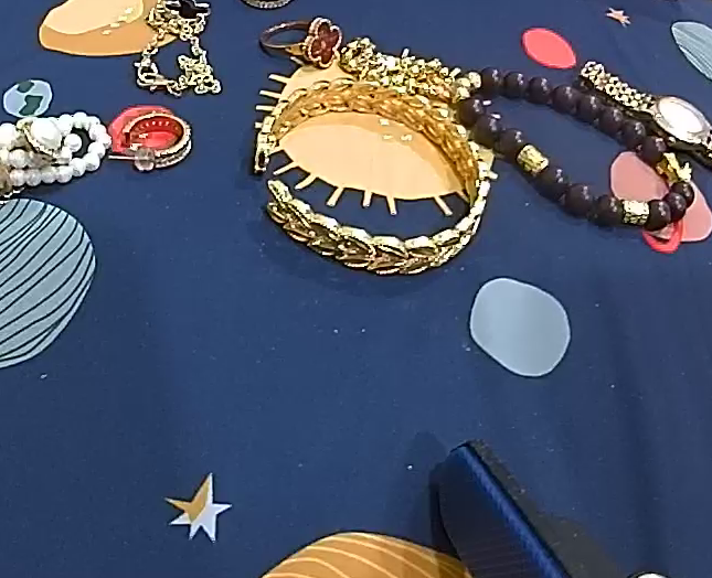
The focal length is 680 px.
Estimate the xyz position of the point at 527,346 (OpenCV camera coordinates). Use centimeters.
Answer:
(3.8, 1.2, 14.4)

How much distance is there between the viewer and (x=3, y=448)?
4.32 inches

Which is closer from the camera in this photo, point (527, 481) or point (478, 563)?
point (478, 563)

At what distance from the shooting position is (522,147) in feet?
0.585

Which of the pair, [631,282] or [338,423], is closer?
[338,423]

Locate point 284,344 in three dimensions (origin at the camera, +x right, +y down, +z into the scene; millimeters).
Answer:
(-14, 11, 135)

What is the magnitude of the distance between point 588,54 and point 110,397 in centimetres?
19.3

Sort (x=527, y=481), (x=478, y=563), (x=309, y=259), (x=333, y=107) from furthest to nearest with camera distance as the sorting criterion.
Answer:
(x=333, y=107), (x=309, y=259), (x=527, y=481), (x=478, y=563)

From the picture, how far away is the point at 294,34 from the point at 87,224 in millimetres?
96

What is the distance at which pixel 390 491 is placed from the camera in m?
0.120

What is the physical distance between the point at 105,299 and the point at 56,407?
0.026 m

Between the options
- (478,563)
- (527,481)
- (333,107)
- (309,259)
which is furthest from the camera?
(333,107)

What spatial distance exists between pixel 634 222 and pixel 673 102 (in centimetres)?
6.2

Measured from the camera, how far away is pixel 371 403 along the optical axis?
13.1 cm

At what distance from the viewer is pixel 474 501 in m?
0.107

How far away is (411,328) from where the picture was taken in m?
0.142

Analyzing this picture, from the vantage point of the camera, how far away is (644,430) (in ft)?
0.448

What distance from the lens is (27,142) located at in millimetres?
143

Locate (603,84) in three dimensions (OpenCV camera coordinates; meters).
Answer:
(0.085, -0.064, 0.207)

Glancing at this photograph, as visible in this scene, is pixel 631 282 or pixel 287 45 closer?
pixel 631 282

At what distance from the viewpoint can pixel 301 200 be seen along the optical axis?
159 mm

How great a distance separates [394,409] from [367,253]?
0.036 meters

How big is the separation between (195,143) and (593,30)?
0.157 metres
